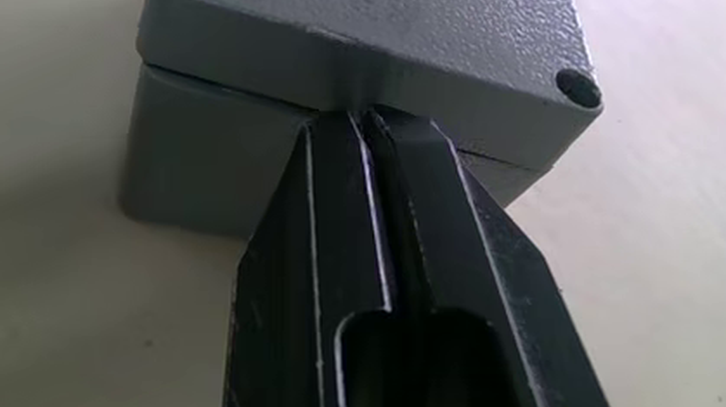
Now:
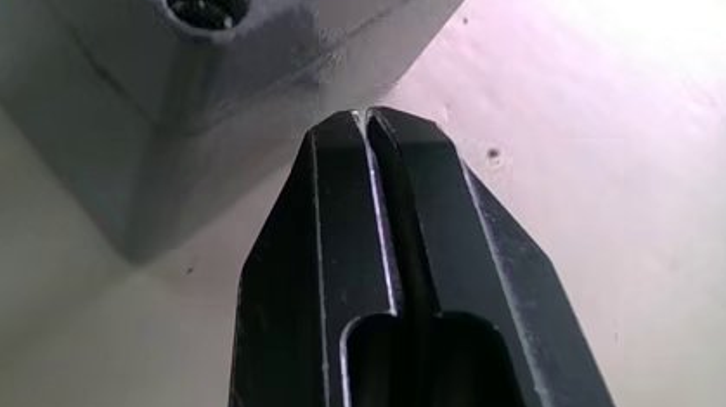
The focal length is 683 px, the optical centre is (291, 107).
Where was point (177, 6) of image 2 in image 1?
moved
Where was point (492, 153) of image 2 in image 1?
hidden
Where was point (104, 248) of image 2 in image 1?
hidden
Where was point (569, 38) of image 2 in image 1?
[615, 180]
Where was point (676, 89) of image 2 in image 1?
[711, 230]
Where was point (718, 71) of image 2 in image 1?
out of view
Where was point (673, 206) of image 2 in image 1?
[714, 341]
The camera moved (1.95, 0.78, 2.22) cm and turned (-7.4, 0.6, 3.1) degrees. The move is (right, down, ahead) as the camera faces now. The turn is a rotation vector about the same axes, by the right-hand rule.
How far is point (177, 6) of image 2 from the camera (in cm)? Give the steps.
Same point in image 1: it moved, so can't triangulate
Depth ≈ 6.3 cm
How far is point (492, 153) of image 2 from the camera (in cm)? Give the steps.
Same point in image 1: hidden, so can't triangulate
Depth ≈ 13.7 cm
